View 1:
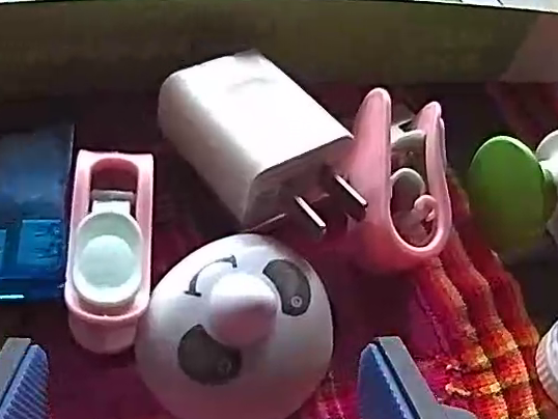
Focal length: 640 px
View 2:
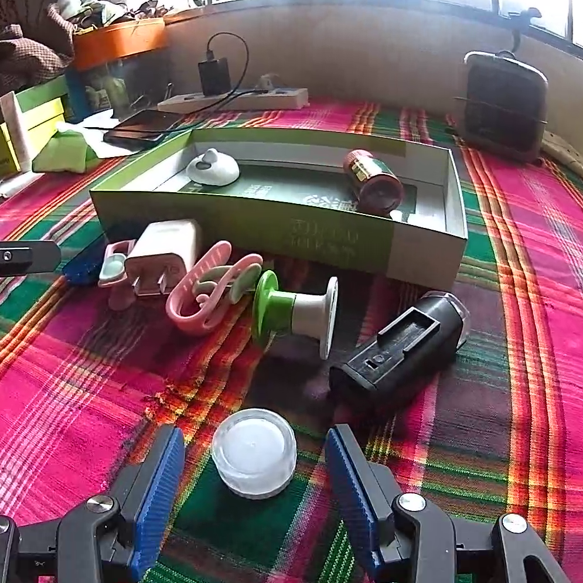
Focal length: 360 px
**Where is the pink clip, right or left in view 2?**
left

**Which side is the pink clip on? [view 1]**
right

